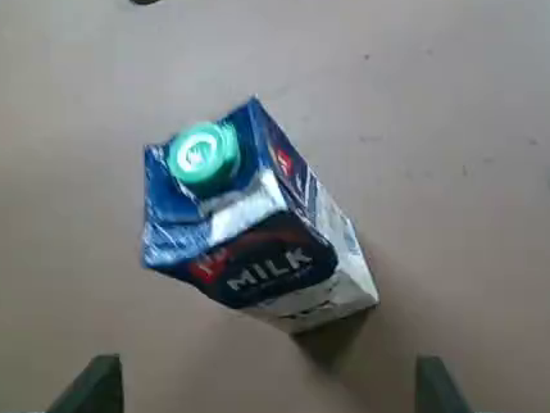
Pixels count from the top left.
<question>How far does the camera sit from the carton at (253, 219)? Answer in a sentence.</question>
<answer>From the viewpoint of this photo, the carton at (253, 219) is 7.9 inches away.</answer>
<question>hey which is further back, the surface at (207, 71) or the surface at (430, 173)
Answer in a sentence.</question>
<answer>Comparing the surface at (207, 71) with the surface at (430, 173), the object at greater depth is the surface at (207, 71).</answer>
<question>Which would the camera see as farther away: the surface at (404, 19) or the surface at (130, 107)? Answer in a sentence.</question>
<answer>Measured from the camera, the farther of the surface at (404, 19) and the surface at (130, 107) is the surface at (130, 107).</answer>
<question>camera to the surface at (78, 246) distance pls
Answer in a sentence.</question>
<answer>From the viewpoint of this photo, the surface at (78, 246) is 18.7 inches away.</answer>
